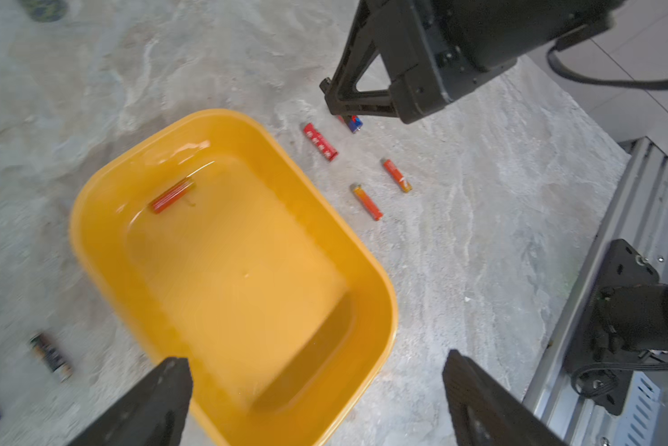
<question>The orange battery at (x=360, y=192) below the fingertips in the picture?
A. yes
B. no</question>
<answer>B. no</answer>
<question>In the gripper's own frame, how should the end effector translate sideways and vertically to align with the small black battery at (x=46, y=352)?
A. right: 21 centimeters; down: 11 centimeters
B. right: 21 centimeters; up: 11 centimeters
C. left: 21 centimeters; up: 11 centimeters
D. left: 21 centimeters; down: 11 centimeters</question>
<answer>D. left: 21 centimeters; down: 11 centimeters</answer>
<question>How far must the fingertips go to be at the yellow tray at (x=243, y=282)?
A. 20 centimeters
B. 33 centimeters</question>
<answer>A. 20 centimeters</answer>
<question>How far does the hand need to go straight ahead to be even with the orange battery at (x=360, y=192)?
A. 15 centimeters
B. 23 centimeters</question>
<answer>B. 23 centimeters</answer>
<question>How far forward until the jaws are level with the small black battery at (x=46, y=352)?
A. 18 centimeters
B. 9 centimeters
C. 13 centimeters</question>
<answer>B. 9 centimeters</answer>
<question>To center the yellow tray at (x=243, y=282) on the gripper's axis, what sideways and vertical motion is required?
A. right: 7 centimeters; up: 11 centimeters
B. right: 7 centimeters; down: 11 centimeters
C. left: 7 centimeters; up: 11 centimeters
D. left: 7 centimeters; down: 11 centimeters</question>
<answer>D. left: 7 centimeters; down: 11 centimeters</answer>
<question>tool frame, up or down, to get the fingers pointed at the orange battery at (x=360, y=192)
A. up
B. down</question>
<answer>B. down</answer>
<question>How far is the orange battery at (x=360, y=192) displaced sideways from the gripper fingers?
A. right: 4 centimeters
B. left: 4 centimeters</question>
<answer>A. right: 4 centimeters</answer>
